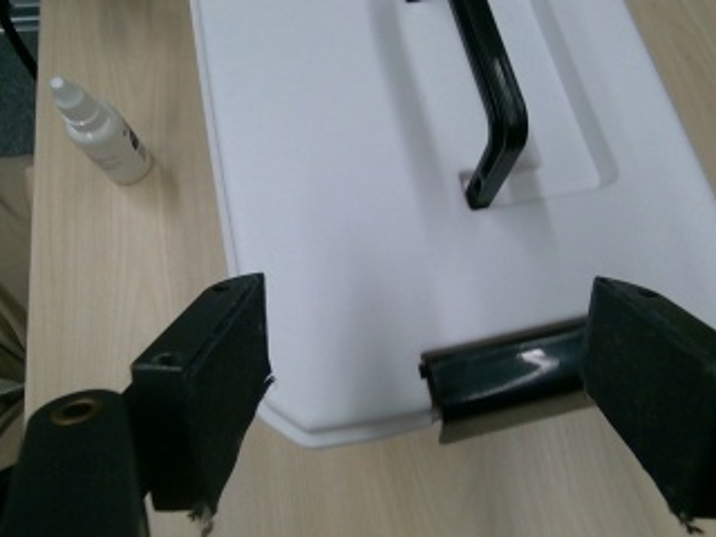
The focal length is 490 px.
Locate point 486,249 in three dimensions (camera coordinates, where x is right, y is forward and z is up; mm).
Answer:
(44, 164, 6)

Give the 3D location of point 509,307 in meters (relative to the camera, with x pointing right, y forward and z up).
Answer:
(0.050, 0.158, -0.013)

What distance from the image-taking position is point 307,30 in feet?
0.625

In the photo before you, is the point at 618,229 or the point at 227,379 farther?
the point at 618,229

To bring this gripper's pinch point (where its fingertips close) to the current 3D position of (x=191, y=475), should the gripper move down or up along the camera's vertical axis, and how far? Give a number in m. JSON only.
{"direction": "down", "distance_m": 0.023}

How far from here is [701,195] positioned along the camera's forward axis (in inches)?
6.83

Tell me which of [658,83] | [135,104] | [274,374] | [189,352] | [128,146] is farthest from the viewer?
[135,104]

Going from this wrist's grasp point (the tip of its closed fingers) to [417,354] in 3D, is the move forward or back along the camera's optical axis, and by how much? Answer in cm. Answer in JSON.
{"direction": "forward", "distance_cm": 4.2}

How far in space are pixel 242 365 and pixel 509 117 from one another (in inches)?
3.75

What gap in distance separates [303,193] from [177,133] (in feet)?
0.701

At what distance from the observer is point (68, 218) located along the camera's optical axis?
0.324 m

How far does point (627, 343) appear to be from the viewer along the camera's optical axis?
0.083 meters

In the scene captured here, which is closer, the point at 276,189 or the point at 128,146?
the point at 276,189

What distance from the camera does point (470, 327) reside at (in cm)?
15.6

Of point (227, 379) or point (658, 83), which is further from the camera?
point (658, 83)

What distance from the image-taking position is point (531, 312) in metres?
0.158

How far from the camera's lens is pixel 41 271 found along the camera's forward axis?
31.4 centimetres

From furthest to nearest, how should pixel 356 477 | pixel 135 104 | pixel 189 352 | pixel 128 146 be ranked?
1. pixel 135 104
2. pixel 128 146
3. pixel 356 477
4. pixel 189 352

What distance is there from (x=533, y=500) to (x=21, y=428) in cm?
38.7

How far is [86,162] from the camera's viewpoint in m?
0.335

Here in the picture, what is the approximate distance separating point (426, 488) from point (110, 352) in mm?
204

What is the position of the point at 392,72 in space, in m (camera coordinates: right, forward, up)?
(0.013, 0.185, 0.075)

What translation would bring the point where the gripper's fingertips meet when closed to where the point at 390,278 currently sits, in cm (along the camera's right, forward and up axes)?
(-0.3, 4.9, 0.3)

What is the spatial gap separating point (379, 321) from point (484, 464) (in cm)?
17.3

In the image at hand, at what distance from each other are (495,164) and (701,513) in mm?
101

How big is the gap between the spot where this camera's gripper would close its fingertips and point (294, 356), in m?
0.057

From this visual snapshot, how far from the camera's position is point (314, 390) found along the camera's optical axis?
0.151 m
